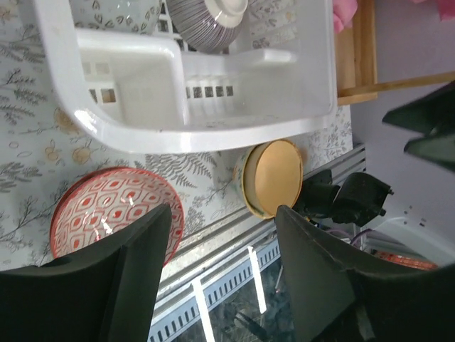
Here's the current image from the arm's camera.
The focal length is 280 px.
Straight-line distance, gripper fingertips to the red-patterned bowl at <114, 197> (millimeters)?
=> 180 mm.
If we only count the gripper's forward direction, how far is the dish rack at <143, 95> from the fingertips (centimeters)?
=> 15.2 cm.
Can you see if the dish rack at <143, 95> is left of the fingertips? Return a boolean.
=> True
